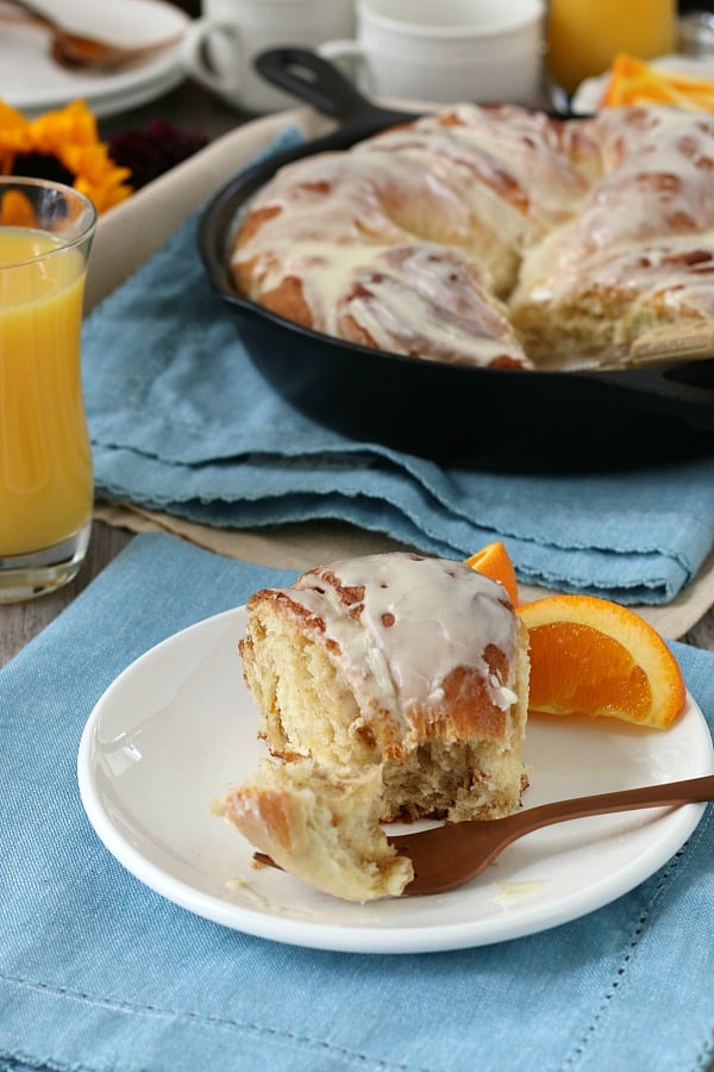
Q: Can the hand, opened 0.05m, get around the skillet handle located at (323, 87)?
A: yes
Q: The skillet handle located at (323, 87) from the orange wedge in background located at (600, 662), distance?
A: 0.502m
Q: Quick one: the orange wedge in background located at (600, 662) or the skillet handle located at (323, 87), which is farther out from the camera?
A: the skillet handle
